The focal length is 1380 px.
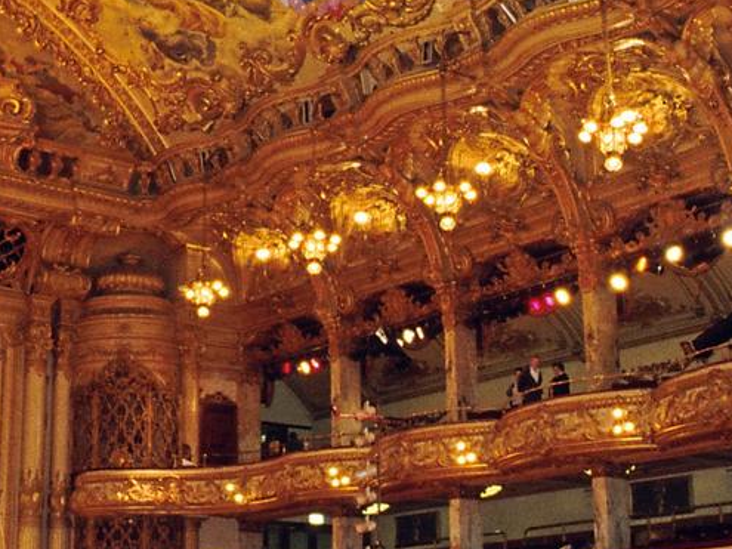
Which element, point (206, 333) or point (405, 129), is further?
point (206, 333)

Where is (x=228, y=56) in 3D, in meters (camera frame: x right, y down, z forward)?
(-2.29, -3.60, 22.98)

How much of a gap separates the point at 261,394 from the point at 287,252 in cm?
341

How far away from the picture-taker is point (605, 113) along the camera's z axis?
16739 millimetres

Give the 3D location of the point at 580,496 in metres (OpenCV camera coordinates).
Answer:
(4.16, 4.31, 26.61)

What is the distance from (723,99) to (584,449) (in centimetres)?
513

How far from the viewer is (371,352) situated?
25.7 m

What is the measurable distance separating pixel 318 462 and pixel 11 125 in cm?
780

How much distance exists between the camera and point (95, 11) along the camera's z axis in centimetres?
2274

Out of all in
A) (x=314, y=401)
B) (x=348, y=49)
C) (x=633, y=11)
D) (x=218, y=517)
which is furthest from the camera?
(x=314, y=401)

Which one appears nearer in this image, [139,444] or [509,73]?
[509,73]

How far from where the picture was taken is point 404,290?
24.2 m

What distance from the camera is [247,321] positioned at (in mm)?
26761

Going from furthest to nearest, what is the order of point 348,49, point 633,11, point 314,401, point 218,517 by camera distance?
point 314,401
point 218,517
point 348,49
point 633,11

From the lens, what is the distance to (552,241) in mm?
21900

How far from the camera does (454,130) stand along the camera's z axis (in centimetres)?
2132

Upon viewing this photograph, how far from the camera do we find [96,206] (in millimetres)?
24749

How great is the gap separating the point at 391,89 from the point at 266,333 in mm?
7258

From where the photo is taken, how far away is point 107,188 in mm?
24971

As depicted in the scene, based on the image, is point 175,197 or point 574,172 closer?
point 574,172

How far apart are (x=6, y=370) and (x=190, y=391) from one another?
342 centimetres

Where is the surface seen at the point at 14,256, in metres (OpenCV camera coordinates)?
(-6.42, -0.32, 25.02)

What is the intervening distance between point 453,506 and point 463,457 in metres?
1.70
